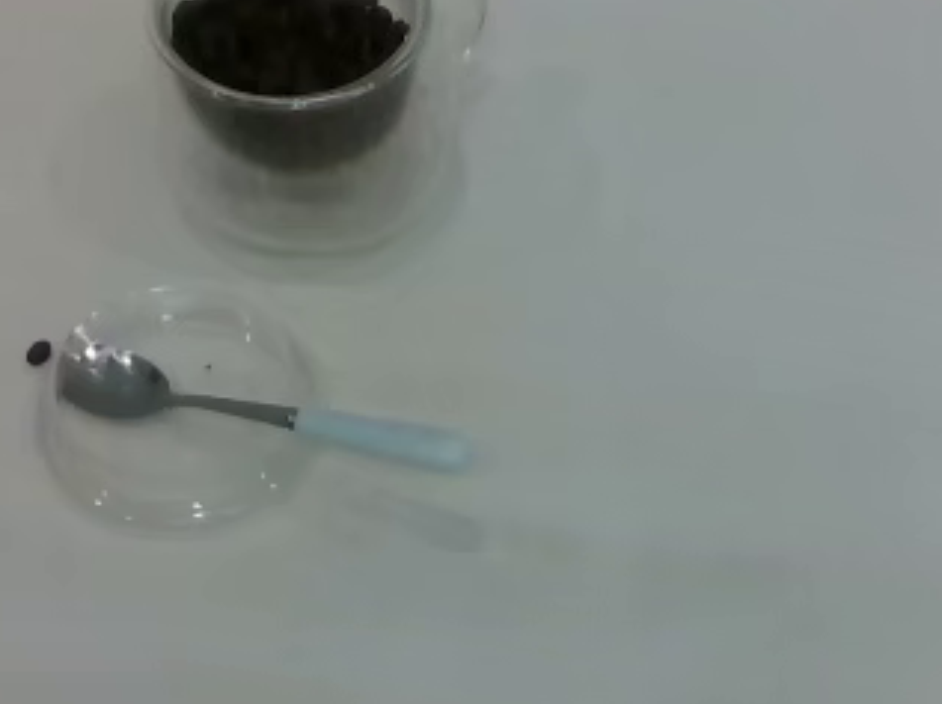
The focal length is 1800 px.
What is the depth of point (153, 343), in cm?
58.3
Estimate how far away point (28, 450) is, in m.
0.560
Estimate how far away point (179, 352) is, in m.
0.582
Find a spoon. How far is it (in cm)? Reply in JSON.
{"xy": [108, 381], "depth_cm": 56.3}
